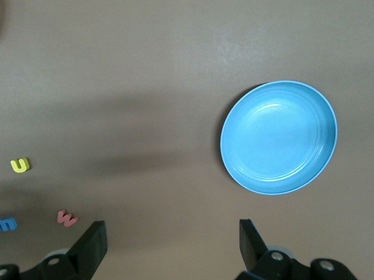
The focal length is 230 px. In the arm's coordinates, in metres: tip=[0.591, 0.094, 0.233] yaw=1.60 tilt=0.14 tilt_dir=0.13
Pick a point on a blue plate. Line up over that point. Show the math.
Blue plate: at (280, 137)
Spot straight below the gripper: (178, 141)
Gap right in the picture ≈ 0.177 m
Gap up in the picture ≈ 0.004 m
Picture right, in the arm's axes = (cos(yaw), sin(yaw)) = (cos(1.60), sin(1.60)) = (-0.029, 1.000)
Picture up, in the arm's axes = (-sin(yaw), cos(yaw)) = (-1.000, -0.029)
Move = gap right × picture right + gap up × picture up = 0.177 × (-0.029, 1.000) + 0.004 × (-1.000, -0.029) = (-0.009, 0.177) m
Goal = tip + move = (0.591, 0.094) + (-0.009, 0.177) = (0.582, 0.271) m
Length of the move = √((-0.009)² + 0.177²) = 0.177 m
Lined up already (within 0.02 m)? 0.177 ≥ 0.02, so no
